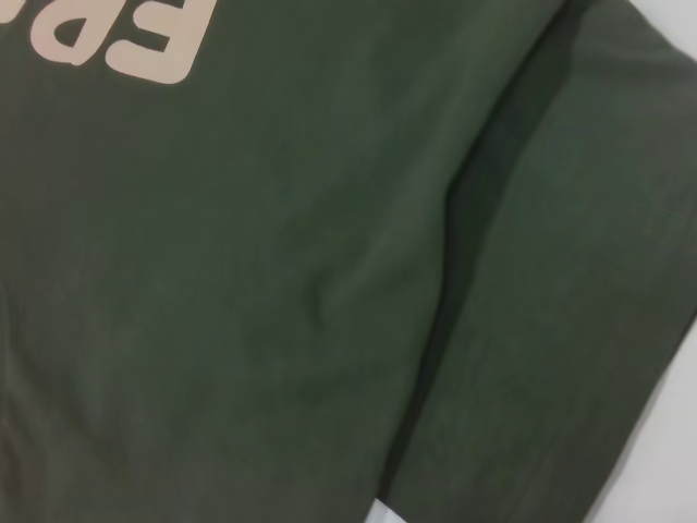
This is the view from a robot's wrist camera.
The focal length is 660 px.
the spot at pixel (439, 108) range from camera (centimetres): 24.3
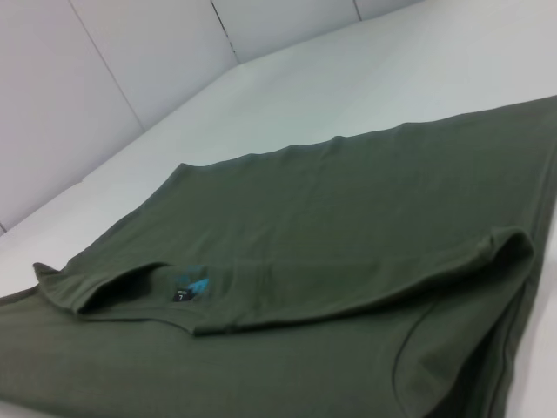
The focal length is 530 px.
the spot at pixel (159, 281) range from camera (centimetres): 49.0
